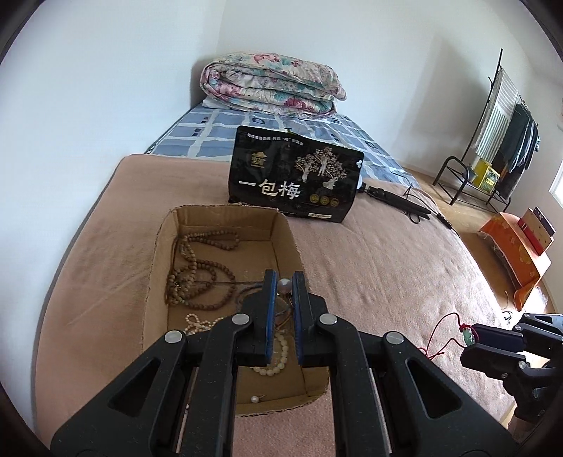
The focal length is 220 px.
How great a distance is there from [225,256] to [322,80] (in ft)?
3.200

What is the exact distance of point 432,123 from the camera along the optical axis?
1.530m

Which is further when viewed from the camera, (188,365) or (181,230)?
(181,230)

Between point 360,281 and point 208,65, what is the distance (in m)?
1.023

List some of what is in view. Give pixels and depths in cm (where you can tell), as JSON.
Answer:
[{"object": "cardboard box", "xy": [225, 225], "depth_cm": 32.1}, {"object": "brown bead strands", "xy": [197, 274]}, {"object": "small pearl-like bead", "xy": [283, 285], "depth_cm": 13.9}]

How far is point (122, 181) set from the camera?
371 mm

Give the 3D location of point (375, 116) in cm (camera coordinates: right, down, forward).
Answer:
(75.9, -86.3, 150.5)

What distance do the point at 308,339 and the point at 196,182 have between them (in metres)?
0.429

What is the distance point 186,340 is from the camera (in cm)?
6.6

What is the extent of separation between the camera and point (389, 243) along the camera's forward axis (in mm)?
420

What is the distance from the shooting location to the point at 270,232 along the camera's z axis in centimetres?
34.4

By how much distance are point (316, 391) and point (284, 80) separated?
113.0 cm

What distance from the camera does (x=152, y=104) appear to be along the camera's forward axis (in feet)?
1.669

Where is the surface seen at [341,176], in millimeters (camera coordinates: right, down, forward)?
(108, -84, 384)

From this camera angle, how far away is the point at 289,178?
0.380m

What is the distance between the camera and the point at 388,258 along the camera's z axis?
383 millimetres

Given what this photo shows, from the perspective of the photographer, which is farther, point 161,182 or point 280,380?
point 161,182

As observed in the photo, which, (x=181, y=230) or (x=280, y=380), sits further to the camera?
(x=181, y=230)
